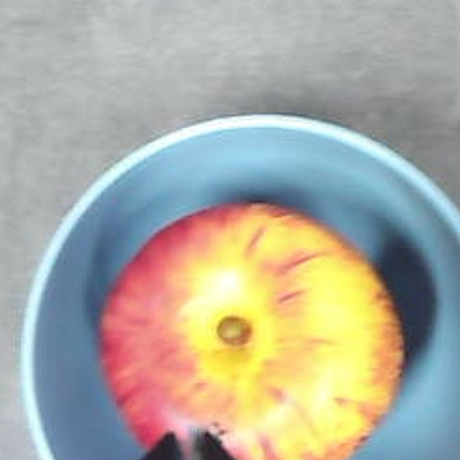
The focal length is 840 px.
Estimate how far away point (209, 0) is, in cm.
27.3
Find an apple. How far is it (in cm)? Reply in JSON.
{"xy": [254, 331], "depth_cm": 19.9}
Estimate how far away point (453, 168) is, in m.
0.250
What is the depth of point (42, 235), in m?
0.285
